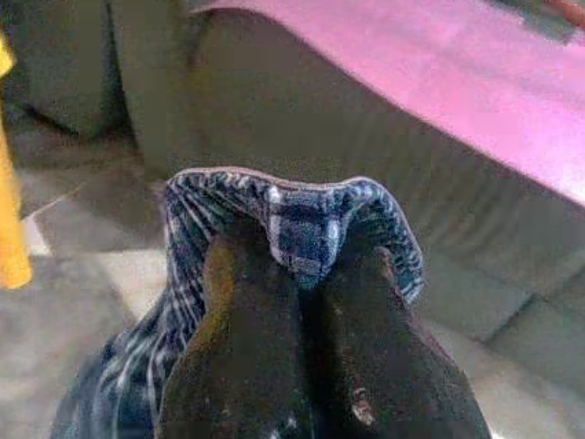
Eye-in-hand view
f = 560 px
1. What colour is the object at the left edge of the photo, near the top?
Bright yellow
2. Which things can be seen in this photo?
Dark gripper fingers, a checked piece of fabric, a pink surface, something yellow at the edge, and a tiled floor.
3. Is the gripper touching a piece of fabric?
Yes, the gripper's fingers are against a piece of fabric.
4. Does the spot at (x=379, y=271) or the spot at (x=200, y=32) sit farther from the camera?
Measured from the camera, the farther of the spot at (x=379, y=271) and the spot at (x=200, y=32) is the spot at (x=200, y=32).
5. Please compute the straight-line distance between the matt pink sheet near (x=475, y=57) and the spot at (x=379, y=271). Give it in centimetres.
From the matt pink sheet near (x=475, y=57) to the spot at (x=379, y=271) it is 68.3 centimetres.
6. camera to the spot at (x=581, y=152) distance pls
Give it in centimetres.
The spot at (x=581, y=152) is at a depth of 61.1 centimetres.
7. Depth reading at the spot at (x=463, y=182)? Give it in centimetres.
The distance from the camera to the spot at (x=463, y=182) comes out to 64.7 centimetres.
